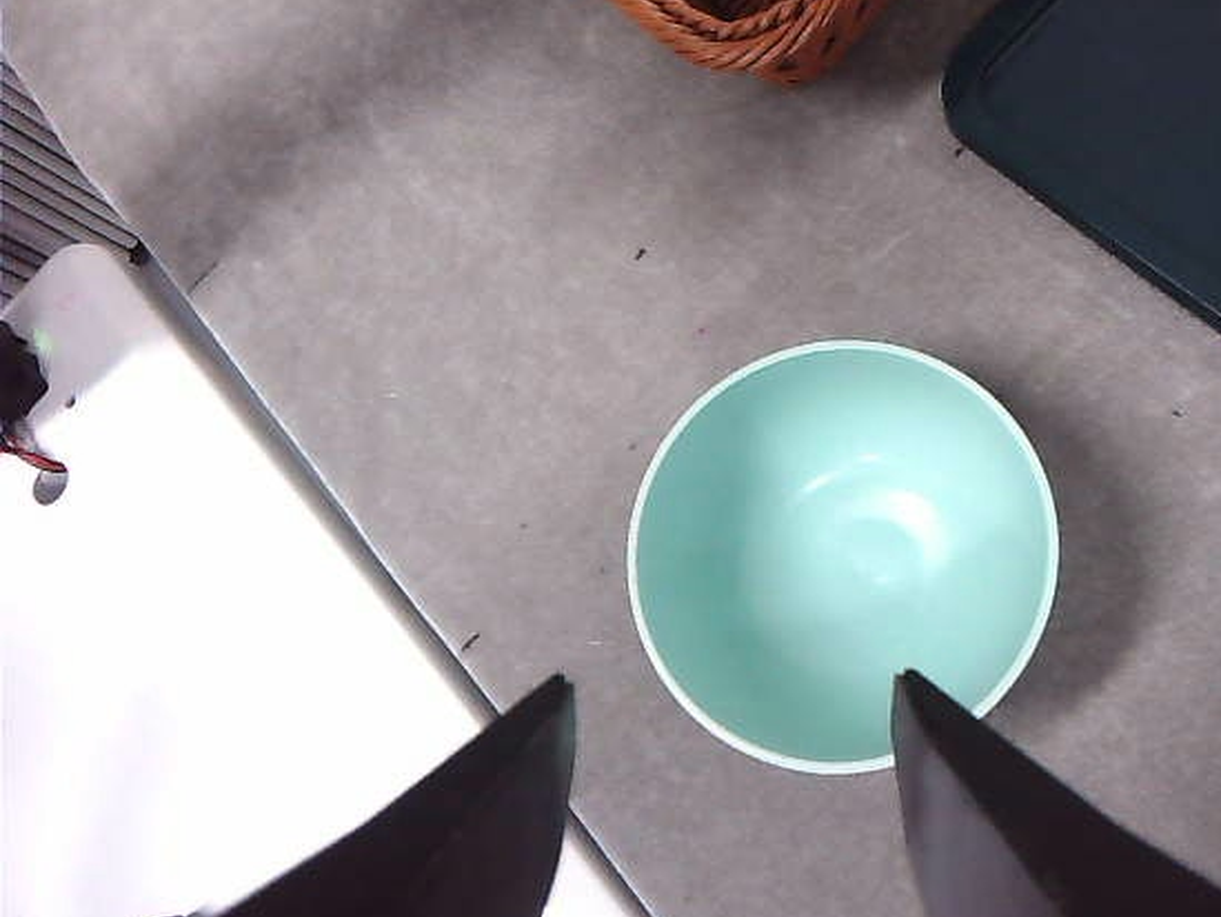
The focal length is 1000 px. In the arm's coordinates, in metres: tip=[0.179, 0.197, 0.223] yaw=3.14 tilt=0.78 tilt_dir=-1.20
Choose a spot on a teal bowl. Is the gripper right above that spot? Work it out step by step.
Teal bowl: pixel (846, 514)
Spot straight below the gripper: (950, 778)
Gap right in the image ≈ -0.028 m
Gap up in the image ≈ 0.084 m
Image right, in the arm's axes = (cos(yaw), sin(yaw)) = (cos(3.14), sin(3.14)) = (-1.000, 0.002)
Image up, in the arm's axes = (-sin(yaw), cos(yaw)) = (-0.002, -1.000)
Move = gap right × image right + gap up × image up = -0.028 × (-1.000, 0.002) + 0.084 × (-0.002, -1.000) = (0.028, -0.084) m
Target = tip + move = (0.179, 0.197) + (0.028, -0.084) = (0.207, 0.113) m
Length of the move = √(0.028² + (-0.084)²) = 0.089 m
Lined up (within 0.02 m)? 0.089 ≥ 0.02, so no
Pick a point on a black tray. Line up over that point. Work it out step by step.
Black tray: pixel (1206, 98)
Spot straight below the gripper: (950, 778)
Gap right in the image ≈ 0.097 m
Gap up in the image ≈ 0.212 m
Image right, in the arm's axes = (cos(yaw), sin(yaw)) = (cos(3.14), sin(3.14)) = (-1.000, 0.002)
Image up, in the arm's axes = (-sin(yaw), cos(yaw)) = (-0.002, -1.000)
Move = gap right × image right + gap up × image up = 0.097 × (-1.000, 0.002) + 0.212 × (-0.002, -1.000) = (-0.097, -0.212) m
Target = tip + move = (0.179, 0.197) + (-0.097, -0.212) = (0.082, -0.015) m
Length of the move = √((-0.097)² + (-0.212)²) = 0.233 m
Lined up before the move (within 0.02 m)? 0.233 ≥ 0.02, so no
